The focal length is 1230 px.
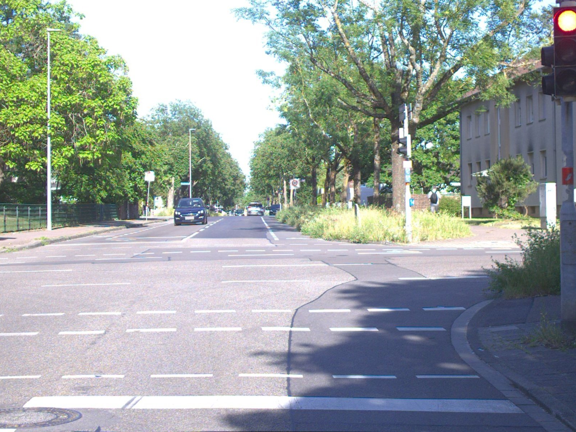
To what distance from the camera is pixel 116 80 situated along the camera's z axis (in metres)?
53.6

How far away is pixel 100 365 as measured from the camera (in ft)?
34.9

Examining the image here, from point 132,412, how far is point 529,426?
104 inches

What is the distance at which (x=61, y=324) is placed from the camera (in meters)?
14.2

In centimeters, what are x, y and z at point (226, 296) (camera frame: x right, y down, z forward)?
(-86, 113, 1727)

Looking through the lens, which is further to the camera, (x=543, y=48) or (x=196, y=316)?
(x=543, y=48)

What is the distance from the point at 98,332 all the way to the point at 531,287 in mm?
5766

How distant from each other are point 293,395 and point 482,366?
235cm

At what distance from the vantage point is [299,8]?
4146cm

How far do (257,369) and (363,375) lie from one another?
914 millimetres

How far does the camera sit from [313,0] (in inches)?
1619

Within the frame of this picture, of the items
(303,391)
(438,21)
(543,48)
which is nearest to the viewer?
(303,391)

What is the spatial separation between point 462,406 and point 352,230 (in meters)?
28.0

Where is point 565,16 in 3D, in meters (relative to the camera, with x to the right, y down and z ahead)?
(9.50, -6.79, 42.35)

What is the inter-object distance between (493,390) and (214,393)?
215 centimetres

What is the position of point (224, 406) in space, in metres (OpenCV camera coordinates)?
(-0.45, 1.31, 8.57)

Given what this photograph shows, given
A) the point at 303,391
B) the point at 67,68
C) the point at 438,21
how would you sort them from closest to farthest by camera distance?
the point at 303,391 → the point at 438,21 → the point at 67,68

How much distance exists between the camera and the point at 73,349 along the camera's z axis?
468 inches

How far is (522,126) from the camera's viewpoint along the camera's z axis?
209 feet

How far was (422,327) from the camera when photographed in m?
13.7

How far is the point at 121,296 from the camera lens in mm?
17678

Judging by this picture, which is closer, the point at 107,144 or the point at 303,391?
the point at 303,391

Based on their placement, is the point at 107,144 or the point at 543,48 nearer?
the point at 543,48
